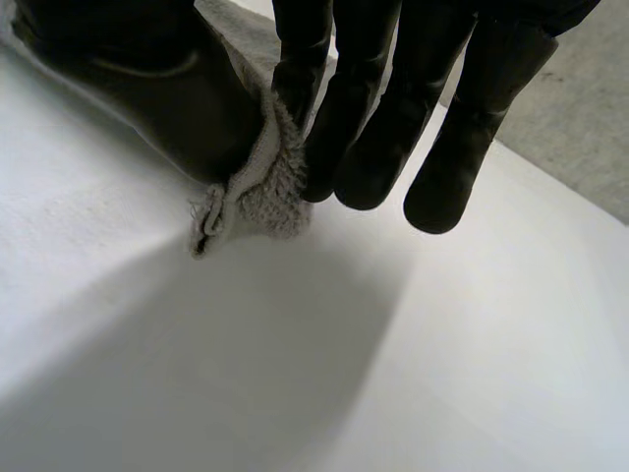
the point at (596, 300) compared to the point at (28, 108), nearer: the point at (28, 108)
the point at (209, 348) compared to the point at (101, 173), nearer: the point at (209, 348)
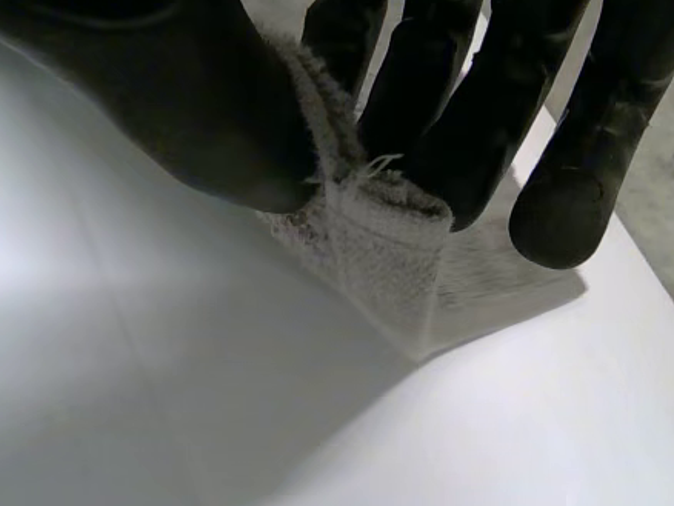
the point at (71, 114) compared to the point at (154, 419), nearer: the point at (154, 419)
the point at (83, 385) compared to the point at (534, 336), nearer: the point at (83, 385)
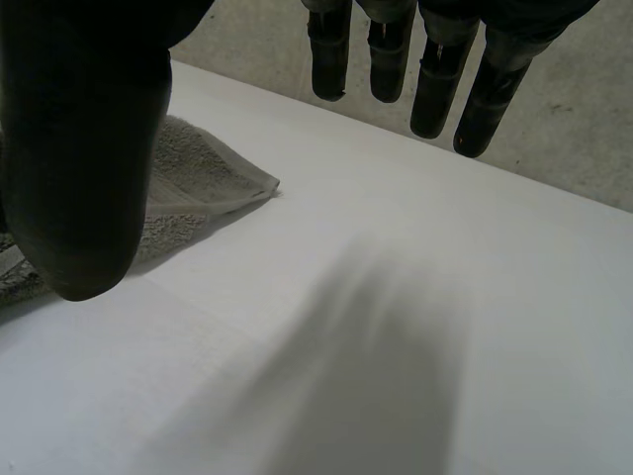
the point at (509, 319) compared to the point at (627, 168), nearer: the point at (509, 319)
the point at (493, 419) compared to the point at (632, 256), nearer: the point at (493, 419)
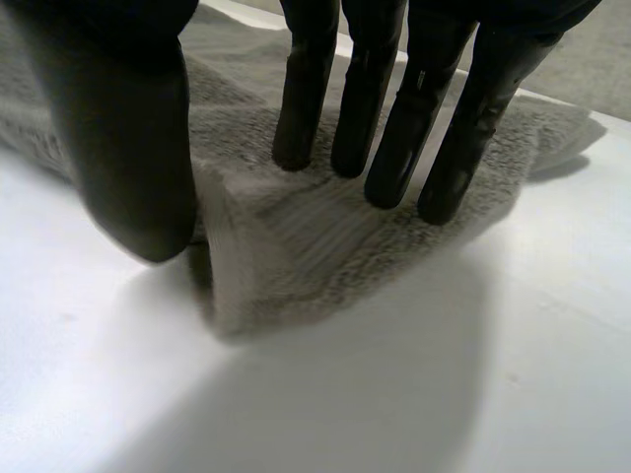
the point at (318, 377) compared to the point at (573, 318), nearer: the point at (318, 377)
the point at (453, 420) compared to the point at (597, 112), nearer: the point at (453, 420)
